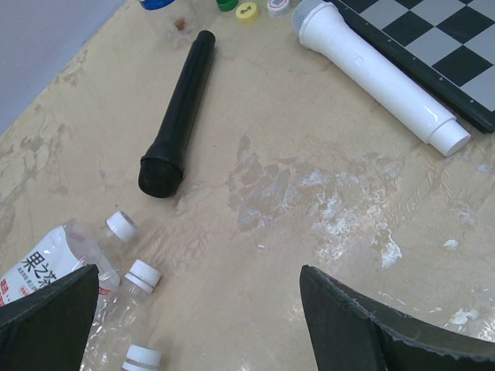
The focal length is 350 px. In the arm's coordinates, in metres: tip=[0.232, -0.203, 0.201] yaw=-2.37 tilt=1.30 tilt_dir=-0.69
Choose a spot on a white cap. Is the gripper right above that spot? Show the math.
White cap: at (119, 223)
Where the gripper would land: (280, 325)
Offset right in the picture ≈ -0.141 m
Offset up in the picture ≈ 0.097 m
Picture right, in the arm's axes = (cos(yaw), sin(yaw)) = (cos(-2.37), sin(-2.37)) = (-0.717, -0.697)
Picture up, in the arm's axes = (-sin(yaw), cos(yaw)) = (0.697, -0.717)
Move = offset right · picture right + offset up · picture up = -0.141 · (-0.717, -0.697) + 0.097 · (0.697, -0.717) = (0.169, 0.029) m
Target = tip + move = (0.232, -0.203) + (0.169, 0.029) = (0.401, -0.174) m
Distance to move = √(0.169² + 0.029²) = 0.171 m
Lined up (within 0.02 m)? 0.171 ≥ 0.02, so no
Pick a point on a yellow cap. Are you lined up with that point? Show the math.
Yellow cap: at (248, 15)
Where the gripper would land: (280, 325)
Offset right in the picture ≈ -0.006 m
Offset up in the picture ≈ 0.390 m
Picture right, in the arm's axes = (cos(yaw), sin(yaw)) = (cos(-2.37), sin(-2.37)) = (-0.717, -0.697)
Picture up, in the arm's axes = (-sin(yaw), cos(yaw)) = (0.697, -0.717)
Move = offset right · picture right + offset up · picture up = -0.006 · (-0.717, -0.697) + 0.390 · (0.697, -0.717) = (0.276, -0.275) m
Target = tip + move = (0.232, -0.203) + (0.276, -0.275) = (0.508, -0.478) m
Distance to move = √(0.276² + (-0.275)²) = 0.390 m
Lined up (within 0.02 m)? 0.390 ≥ 0.02, so no
